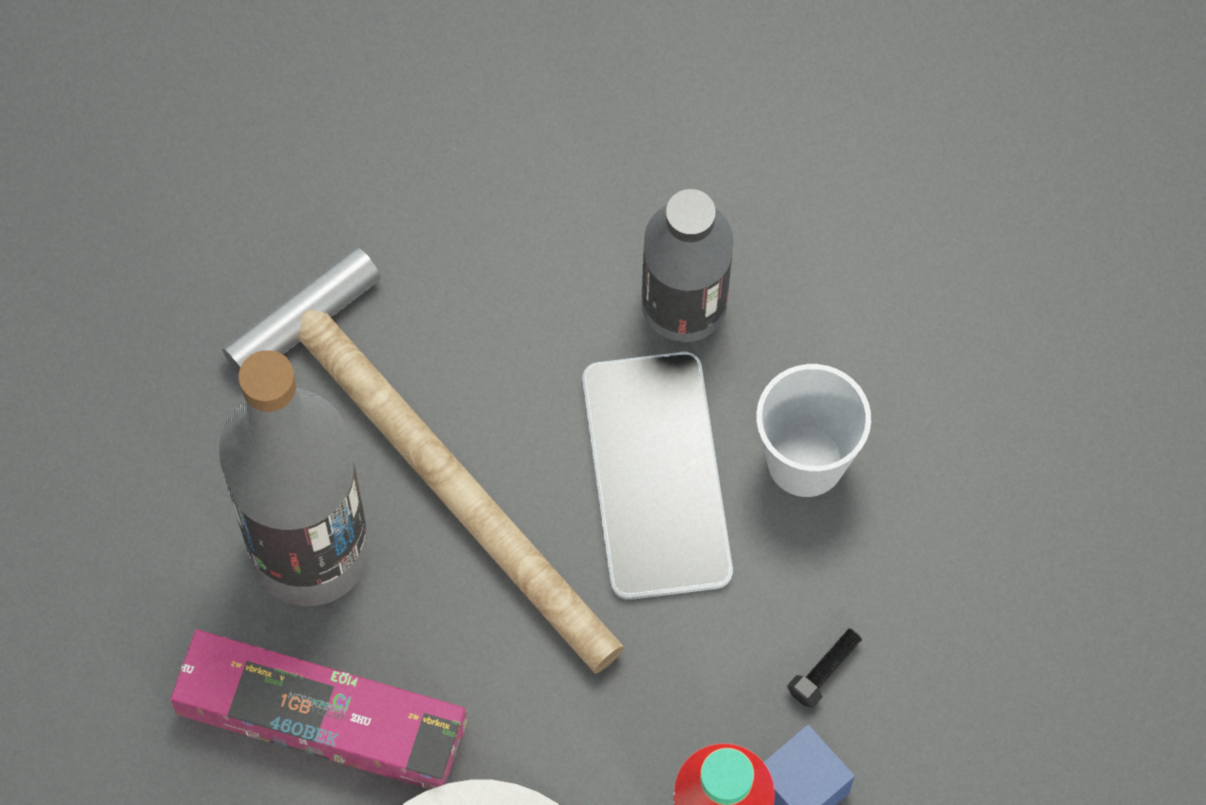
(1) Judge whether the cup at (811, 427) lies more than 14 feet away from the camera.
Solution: no
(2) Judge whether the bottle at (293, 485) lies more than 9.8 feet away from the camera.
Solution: no
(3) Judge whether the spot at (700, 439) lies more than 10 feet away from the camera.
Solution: no
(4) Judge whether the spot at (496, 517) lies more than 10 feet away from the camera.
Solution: no
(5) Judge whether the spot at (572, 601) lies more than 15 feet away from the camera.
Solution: no
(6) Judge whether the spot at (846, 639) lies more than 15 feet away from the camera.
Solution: no
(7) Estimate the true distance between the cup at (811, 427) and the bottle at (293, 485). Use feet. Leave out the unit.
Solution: 1.3
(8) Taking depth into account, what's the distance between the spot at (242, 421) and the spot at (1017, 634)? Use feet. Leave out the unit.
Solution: 1.7
